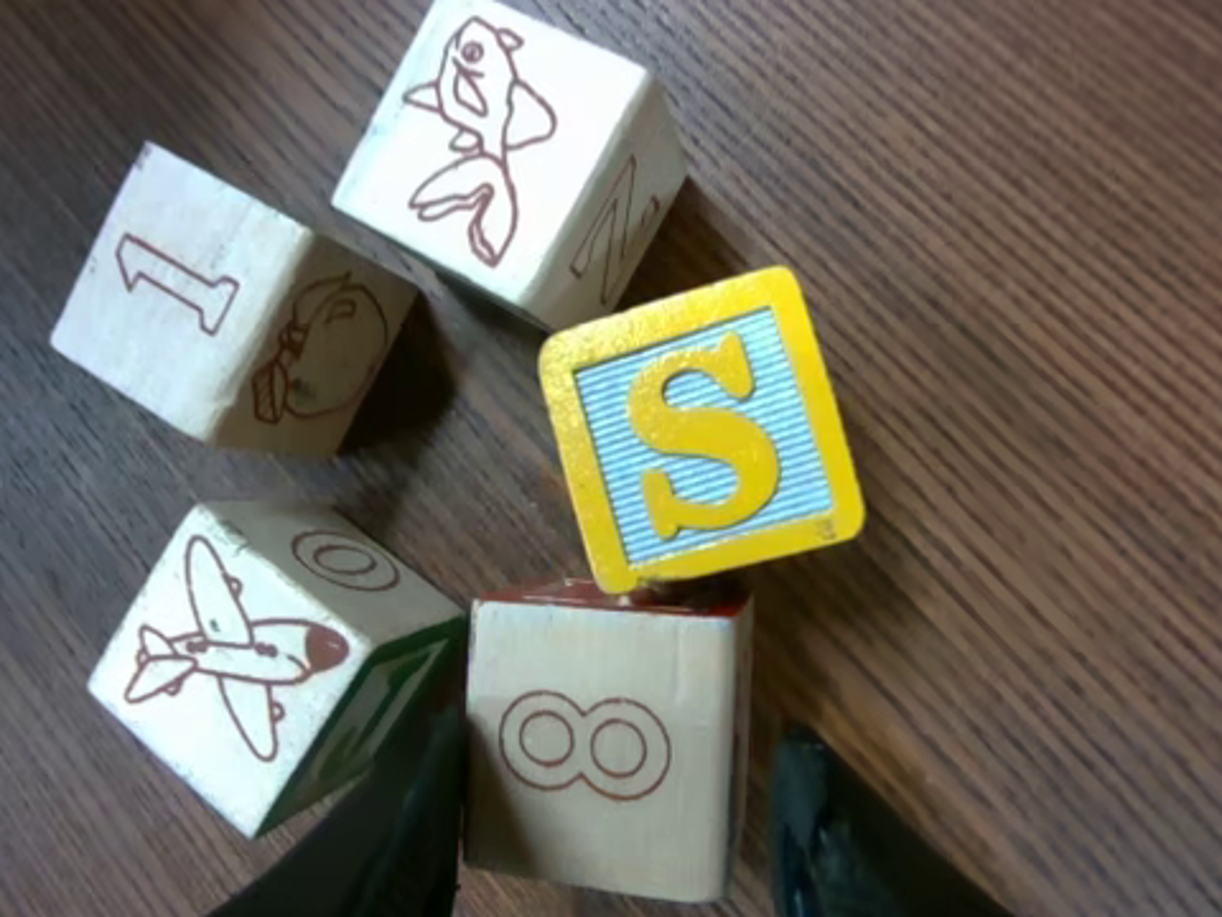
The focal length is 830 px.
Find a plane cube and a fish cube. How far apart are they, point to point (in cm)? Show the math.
Plane cube: at (255, 661), depth: about 9.9 cm
Fish cube: at (500, 149), depth: about 9.5 cm
Offset in the image plane: about 6.7 cm
Depth offset = 9.9 - 9.5 = 0.4 cm
Distance = sqrt(offset in the image plane^2 + depth offset^2) = sqrt(6.7^2 + 0.4^2) = 6.7 cm
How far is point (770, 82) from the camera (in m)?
0.119
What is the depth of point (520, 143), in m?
0.095
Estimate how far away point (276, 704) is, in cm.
9.8
